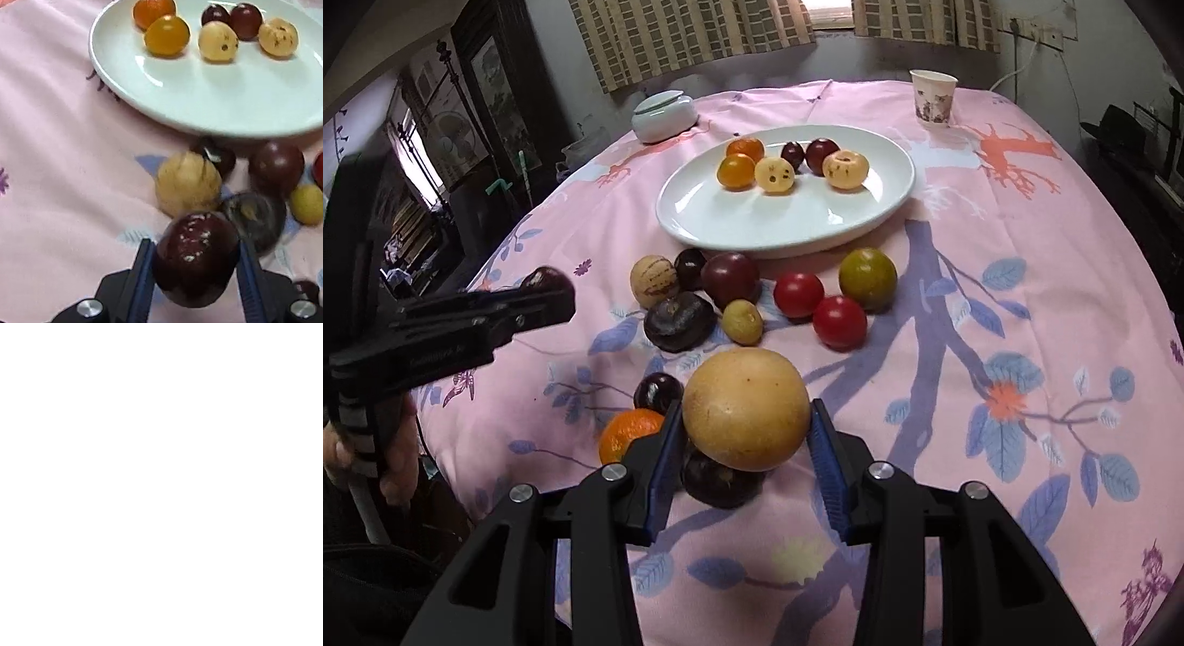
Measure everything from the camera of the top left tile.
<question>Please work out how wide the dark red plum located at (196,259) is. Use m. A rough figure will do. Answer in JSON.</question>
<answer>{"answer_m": 0.03}</answer>
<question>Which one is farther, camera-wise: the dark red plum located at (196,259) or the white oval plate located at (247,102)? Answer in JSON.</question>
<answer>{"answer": "white oval plate"}</answer>
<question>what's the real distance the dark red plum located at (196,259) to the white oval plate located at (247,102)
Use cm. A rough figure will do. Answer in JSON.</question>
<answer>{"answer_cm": 20}</answer>
